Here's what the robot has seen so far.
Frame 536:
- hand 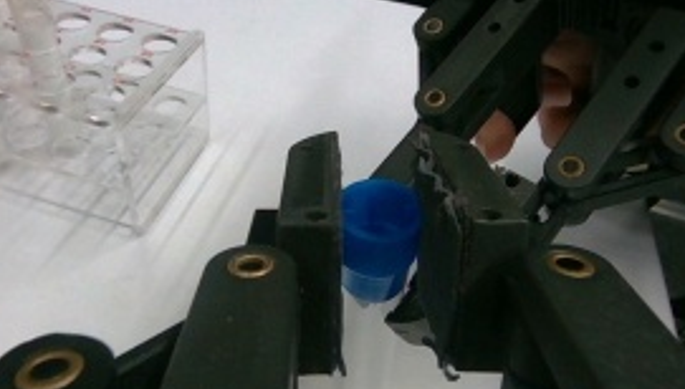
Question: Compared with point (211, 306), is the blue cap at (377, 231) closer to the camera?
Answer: No.

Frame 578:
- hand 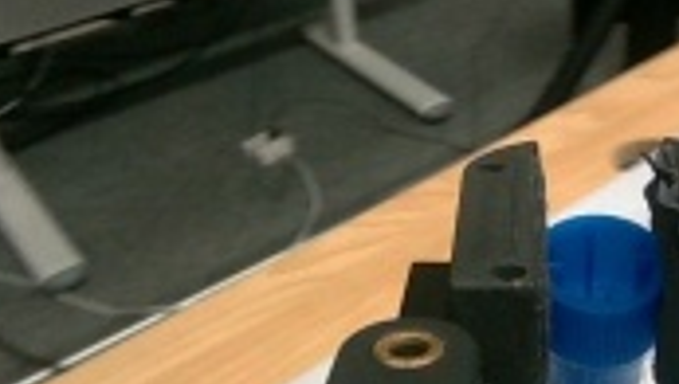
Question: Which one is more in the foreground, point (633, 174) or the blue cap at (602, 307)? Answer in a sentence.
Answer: Looking at point (633, 174) and the blue cap at (602, 307), the camera sits closer to the blue cap at (602, 307).

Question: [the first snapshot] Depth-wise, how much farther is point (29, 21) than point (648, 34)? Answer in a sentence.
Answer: The additional distance from the camera to point (29, 21), beyond point (648, 34), is 11.1 centimetres.

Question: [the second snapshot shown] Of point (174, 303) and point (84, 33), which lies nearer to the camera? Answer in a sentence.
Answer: Measured from the camera, the closer of point (174, 303) and point (84, 33) is point (174, 303).

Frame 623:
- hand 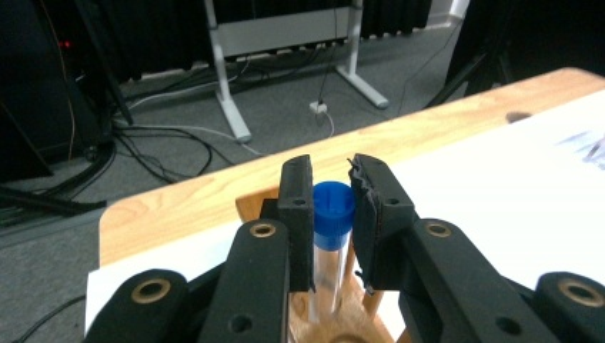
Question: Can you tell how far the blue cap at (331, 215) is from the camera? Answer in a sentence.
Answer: The z-distance from the camera to the blue cap at (331, 215) is 9.0 centimetres.

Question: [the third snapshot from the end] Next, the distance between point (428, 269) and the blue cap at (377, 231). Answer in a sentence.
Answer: The actual distance between point (428, 269) and the blue cap at (377, 231) is close to 1.3 centimetres.

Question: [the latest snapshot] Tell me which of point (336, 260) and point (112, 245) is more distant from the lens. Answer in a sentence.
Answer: Between point (112, 245) and point (336, 260), the one that lies farther from the camera is point (112, 245).

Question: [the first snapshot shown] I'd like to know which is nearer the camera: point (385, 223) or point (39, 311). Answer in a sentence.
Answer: Comparing point (385, 223) with point (39, 311), the nearer to the camera is point (385, 223).

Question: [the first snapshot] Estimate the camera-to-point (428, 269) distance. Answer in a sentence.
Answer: The distance from the camera to point (428, 269) is 9.7 centimetres.

